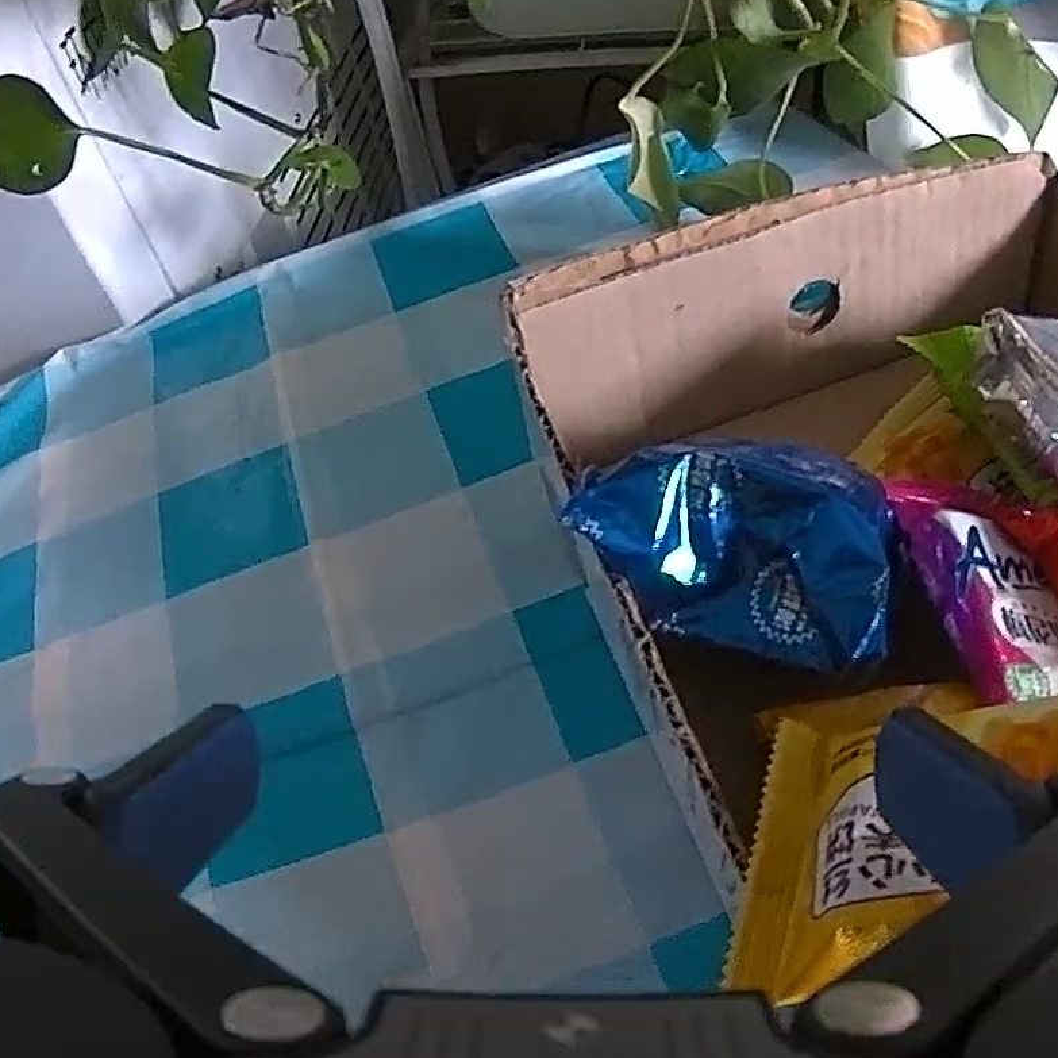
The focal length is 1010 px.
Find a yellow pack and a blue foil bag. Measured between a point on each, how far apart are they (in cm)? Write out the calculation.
Yellow pack: pixel (853, 857), depth ≈ 16.7 cm
Blue foil bag: pixel (745, 573), depth ≈ 22.5 cm
Offset in the image plane ≈ 4.8 cm
Depth offset = 22.5 − 16.7 = 5.8 cm
Distance = √(offset in the image plane² + depth offset²) = √(4.8² + 5.8²) = 7.5 cm
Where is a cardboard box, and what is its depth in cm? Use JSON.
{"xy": [718, 289], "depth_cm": 28.5}
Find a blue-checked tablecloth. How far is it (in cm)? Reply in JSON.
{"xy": [150, 546], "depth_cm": 35.0}
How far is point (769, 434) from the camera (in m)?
0.318
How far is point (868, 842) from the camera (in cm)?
16.8
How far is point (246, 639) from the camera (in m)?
0.316
